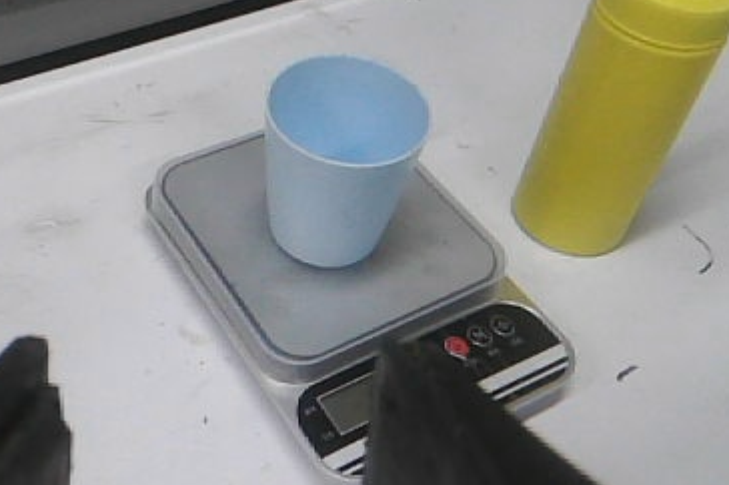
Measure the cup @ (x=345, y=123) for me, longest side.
Around 9.9 centimetres long.

